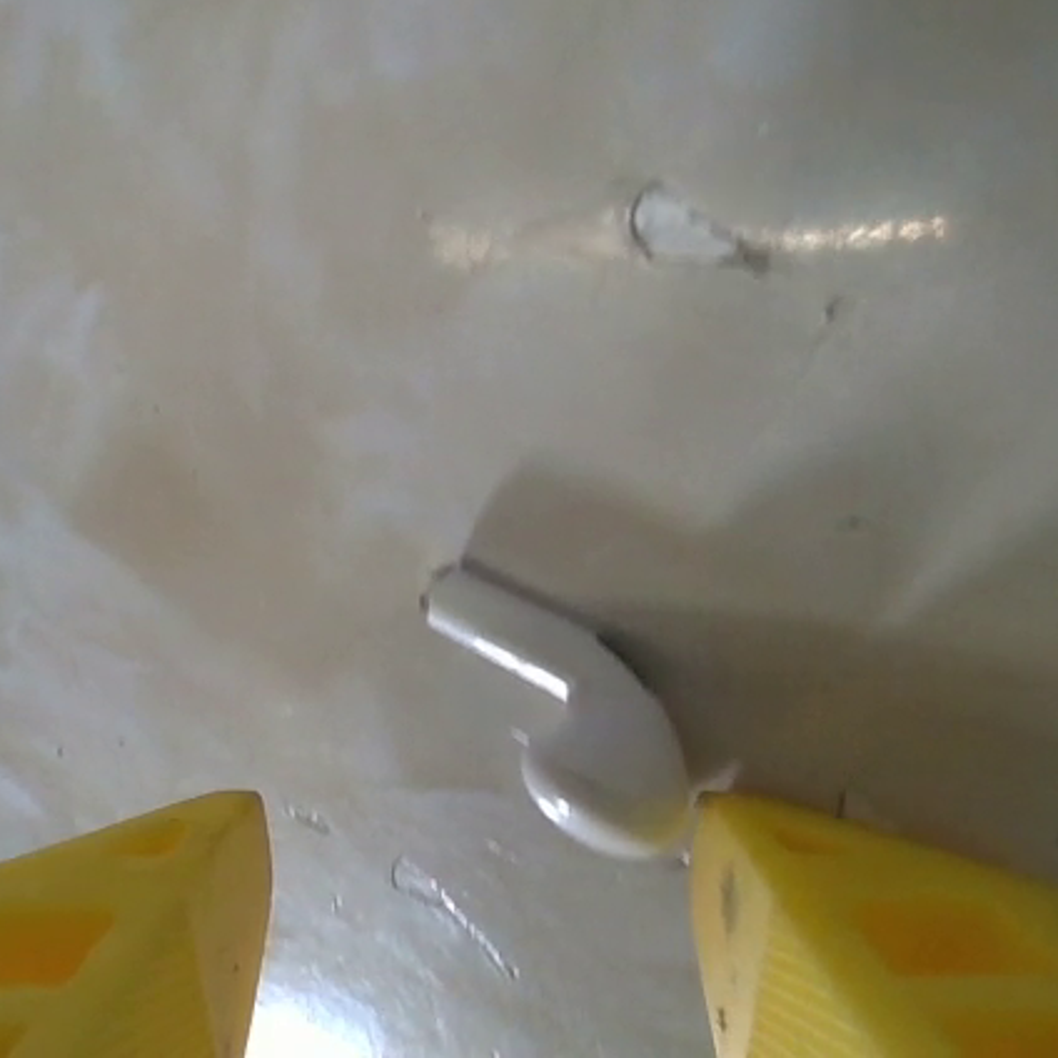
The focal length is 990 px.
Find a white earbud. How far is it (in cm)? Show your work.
Location: (605, 777)
Endpoints: (497, 584), (658, 855)
Size in pixels = sqrt((658 - 497)^2 + (855 - 584)^2) = 315 px
Physical size: about 2.9 cm
Depth = focal length * physical size / size in pixels = 990 * 2.9 / 315 = 9.1 cm
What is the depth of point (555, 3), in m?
0.082
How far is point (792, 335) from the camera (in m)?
0.078
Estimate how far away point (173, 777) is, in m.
0.136
